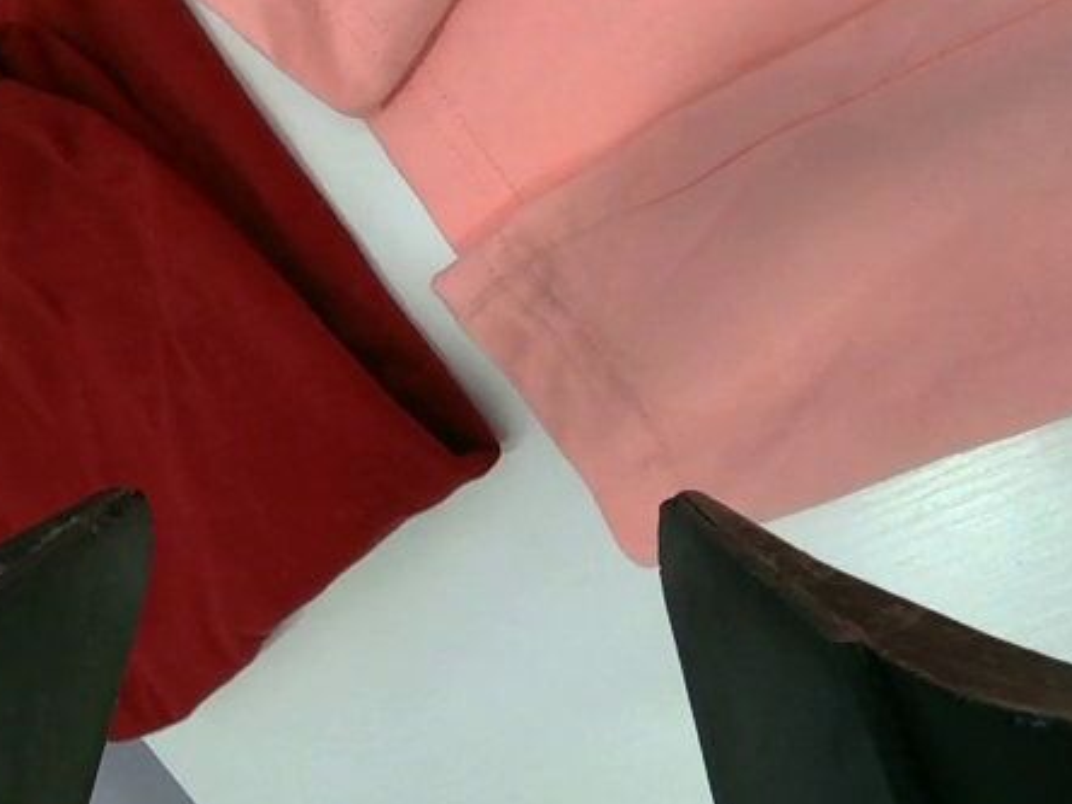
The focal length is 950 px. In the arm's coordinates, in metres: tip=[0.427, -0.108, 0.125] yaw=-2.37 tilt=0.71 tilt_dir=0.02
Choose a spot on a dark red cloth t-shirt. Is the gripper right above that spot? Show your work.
Dark red cloth t-shirt: at (92, 288)
Going straight down, the gripper lands at: (625, 315)
Error right in the image ≈ -0.168 m
Error up in the image ≈ -0.016 m (as if seen from straight overhead; perspective puts the point's pixel above the landing spot)
Image right, in the arm's axes = (cos(yaw), sin(yaw)) = (cos(-2.37), sin(-2.37)) = (-0.717, -0.697)
Image up, in the arm's axes = (-sin(yaw), cos(yaw)) = (0.697, -0.717)
Move = error right × image right + error up × image up = -0.168 × (-0.717, -0.697) + (-0.016) × (0.697, -0.717) = (0.109, 0.129) m
Target = tip + move = (0.427, -0.108) + (0.109, 0.129) = (0.536, 0.021) m
Length of the move = √(0.109² + 0.129²) = 0.169 m
Lined up (within 0.02 m)? 0.169 ≥ 0.02, so no
